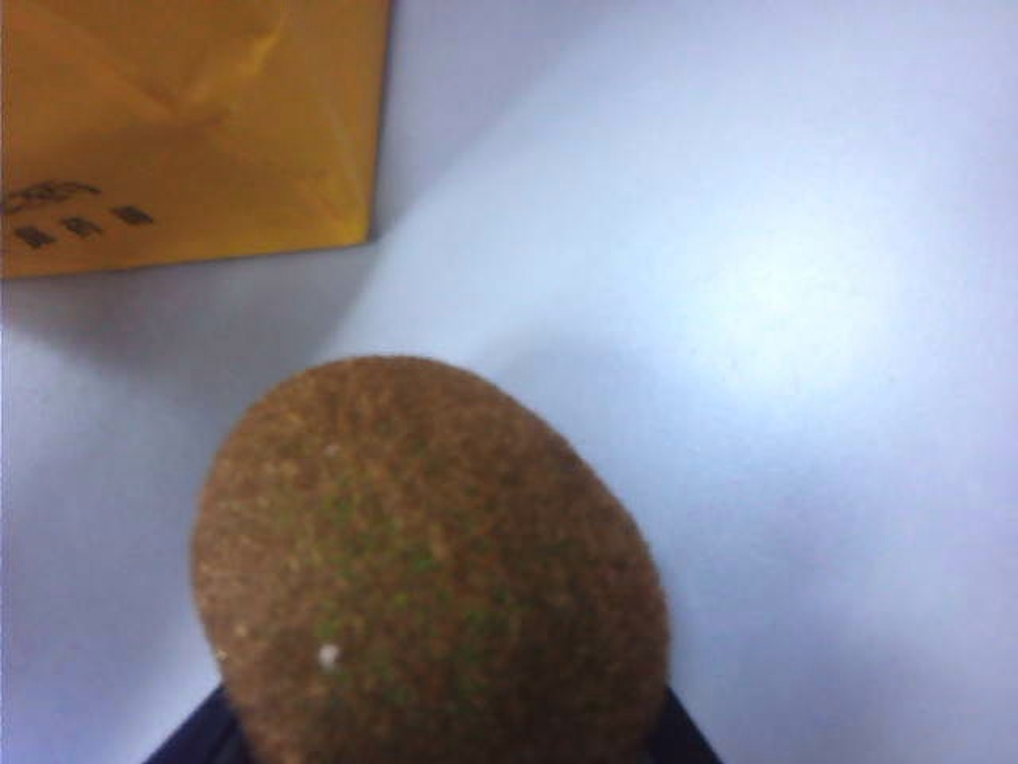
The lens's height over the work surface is 130mm.
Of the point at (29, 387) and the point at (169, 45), the point at (169, 45) is higher.
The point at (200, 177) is 37mm above the work surface.
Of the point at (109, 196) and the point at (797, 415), the point at (109, 196) is higher.
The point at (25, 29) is 78mm above the work surface.
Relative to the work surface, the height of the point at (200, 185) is 35mm.
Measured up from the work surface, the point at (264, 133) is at 41mm.
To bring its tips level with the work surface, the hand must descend 36mm.
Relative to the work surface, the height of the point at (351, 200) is 15mm.
